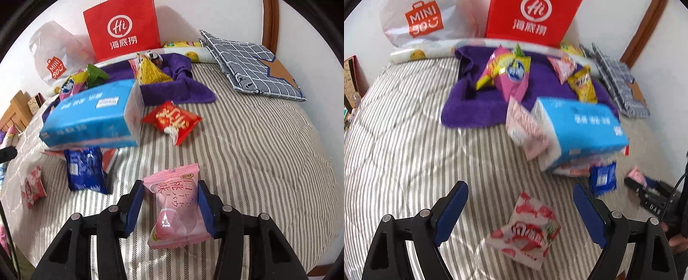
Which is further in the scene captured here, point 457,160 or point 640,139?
point 640,139

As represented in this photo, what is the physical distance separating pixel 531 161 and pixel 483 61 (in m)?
0.251

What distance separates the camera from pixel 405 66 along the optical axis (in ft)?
0.835

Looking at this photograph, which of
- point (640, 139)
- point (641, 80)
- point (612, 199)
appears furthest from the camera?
point (641, 80)

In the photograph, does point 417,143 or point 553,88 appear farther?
point 553,88

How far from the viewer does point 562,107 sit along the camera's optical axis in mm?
186

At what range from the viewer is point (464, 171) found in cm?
17.0

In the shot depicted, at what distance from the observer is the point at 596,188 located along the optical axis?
0.183 metres

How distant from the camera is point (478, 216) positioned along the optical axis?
0.143 m

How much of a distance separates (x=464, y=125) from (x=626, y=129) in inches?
15.43

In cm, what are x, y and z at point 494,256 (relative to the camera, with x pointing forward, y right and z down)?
(12.1, -2.5, 12.5)

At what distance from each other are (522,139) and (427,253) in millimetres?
162

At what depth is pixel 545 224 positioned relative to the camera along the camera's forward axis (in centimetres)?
13.9

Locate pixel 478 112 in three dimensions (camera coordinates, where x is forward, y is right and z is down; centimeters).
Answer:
(19.0, -5.0, -3.6)

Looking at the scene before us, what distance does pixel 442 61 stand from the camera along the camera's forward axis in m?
0.291

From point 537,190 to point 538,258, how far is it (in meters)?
0.086

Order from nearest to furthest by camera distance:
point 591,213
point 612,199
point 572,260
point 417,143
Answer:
point 591,213, point 572,260, point 417,143, point 612,199

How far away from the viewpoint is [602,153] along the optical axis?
7.64 inches

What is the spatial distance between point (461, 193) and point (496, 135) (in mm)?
122

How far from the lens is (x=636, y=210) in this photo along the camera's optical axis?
188mm

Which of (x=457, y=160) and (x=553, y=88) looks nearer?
(x=457, y=160)

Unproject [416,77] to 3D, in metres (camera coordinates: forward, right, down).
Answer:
(0.242, -0.211, -0.132)

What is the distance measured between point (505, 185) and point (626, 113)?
409 millimetres
